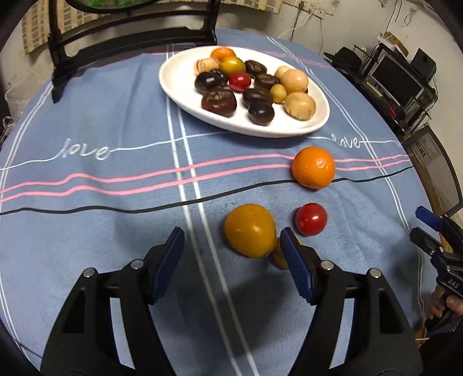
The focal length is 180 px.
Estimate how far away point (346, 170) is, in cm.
20.5
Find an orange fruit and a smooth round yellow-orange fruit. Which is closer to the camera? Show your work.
Orange fruit: at (312, 166), depth ≈ 15.4 cm
Smooth round yellow-orange fruit: at (249, 225), depth ≈ 11.9 cm
Compare the depths: 11.9 < 15.4
Closer to the camera: smooth round yellow-orange fruit
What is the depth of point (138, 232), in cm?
12.6
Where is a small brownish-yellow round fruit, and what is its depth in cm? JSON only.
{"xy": [295, 80], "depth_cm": 21.3}
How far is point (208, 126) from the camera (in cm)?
19.5
